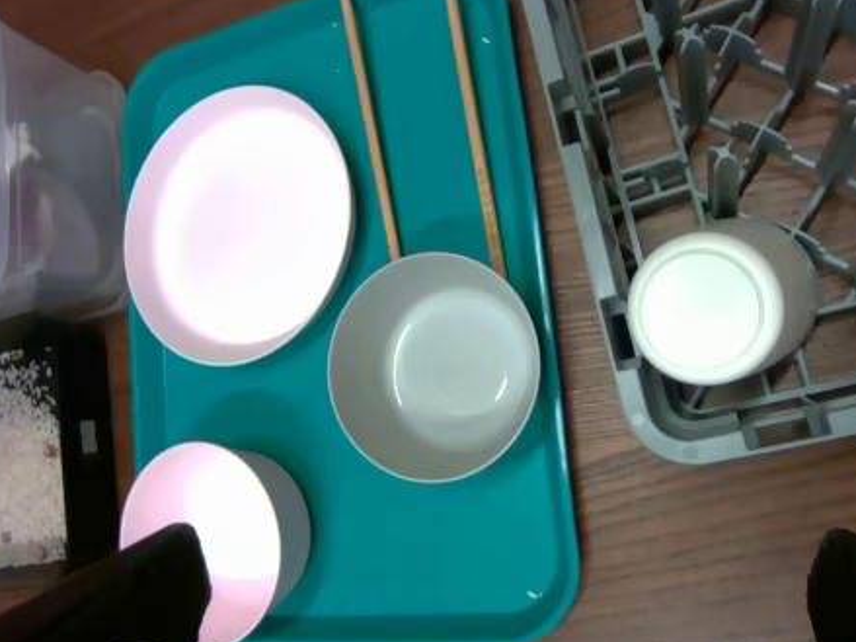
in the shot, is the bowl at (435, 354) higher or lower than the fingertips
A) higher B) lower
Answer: A)
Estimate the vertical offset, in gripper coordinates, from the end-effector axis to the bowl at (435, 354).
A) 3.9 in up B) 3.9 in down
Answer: B)
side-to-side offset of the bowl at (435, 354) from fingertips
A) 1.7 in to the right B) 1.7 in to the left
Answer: B)
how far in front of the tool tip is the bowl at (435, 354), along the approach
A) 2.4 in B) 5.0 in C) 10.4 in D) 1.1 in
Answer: C)
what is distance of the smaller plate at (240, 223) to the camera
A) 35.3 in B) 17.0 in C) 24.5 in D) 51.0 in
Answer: B)
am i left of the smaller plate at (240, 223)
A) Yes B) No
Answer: B)
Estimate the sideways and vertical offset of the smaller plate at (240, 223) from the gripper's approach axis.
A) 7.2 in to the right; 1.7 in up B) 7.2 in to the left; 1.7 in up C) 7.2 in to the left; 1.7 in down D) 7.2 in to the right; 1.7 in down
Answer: C)
